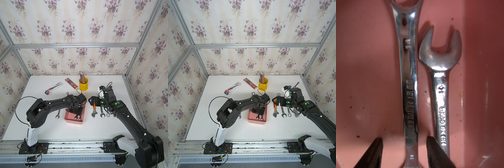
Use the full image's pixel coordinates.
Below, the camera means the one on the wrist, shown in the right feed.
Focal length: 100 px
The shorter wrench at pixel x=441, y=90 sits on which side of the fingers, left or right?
right
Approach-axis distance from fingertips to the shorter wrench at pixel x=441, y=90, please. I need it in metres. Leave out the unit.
0.005
